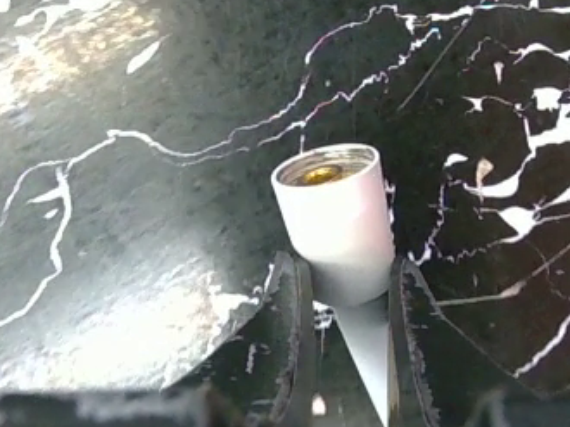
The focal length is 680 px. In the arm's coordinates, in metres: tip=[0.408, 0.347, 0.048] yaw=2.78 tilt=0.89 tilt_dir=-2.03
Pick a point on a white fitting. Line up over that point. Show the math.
White fitting: at (330, 192)
Going straight down, the gripper lands at: (358, 270)
Error right in the picture ≈ -0.008 m
Error up in the picture ≈ 0.017 m
Picture right, in the arm's axes = (cos(yaw), sin(yaw)) = (cos(2.78), sin(2.78)) = (-0.935, 0.354)
Picture up, in the arm's axes = (-sin(yaw), cos(yaw)) = (-0.354, -0.935)
Move = error right × picture right + error up × picture up = -0.008 × (-0.935, 0.354) + 0.017 × (-0.354, -0.935) = (0.001, -0.019) m
Target = tip + move = (0.408, 0.347) + (0.001, -0.019) = (0.409, 0.328) m
Distance to move = √(0.001² + (-0.019)²) = 0.019 m
Lined up before moving (within 0.02 m)? 0.019 < 0.02, so yes
